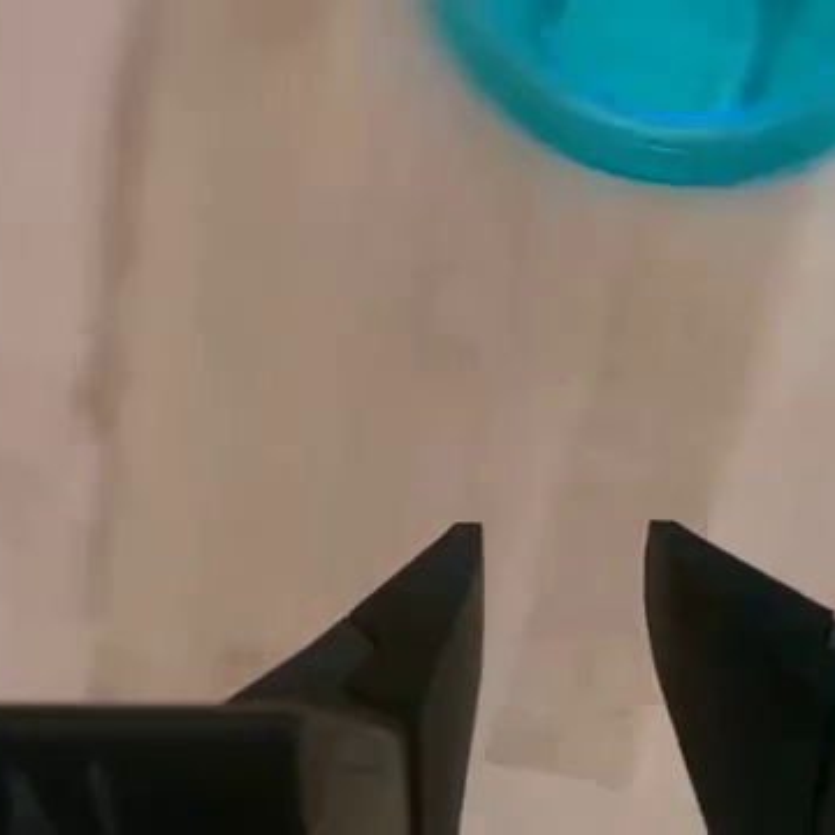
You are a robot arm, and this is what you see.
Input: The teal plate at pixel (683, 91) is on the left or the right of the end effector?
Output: Right.
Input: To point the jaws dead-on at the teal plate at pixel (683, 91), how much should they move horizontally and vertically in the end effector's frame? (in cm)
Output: Right 4.0 cm, up 6.7 cm.
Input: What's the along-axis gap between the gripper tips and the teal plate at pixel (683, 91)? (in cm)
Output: ~11.8 cm.
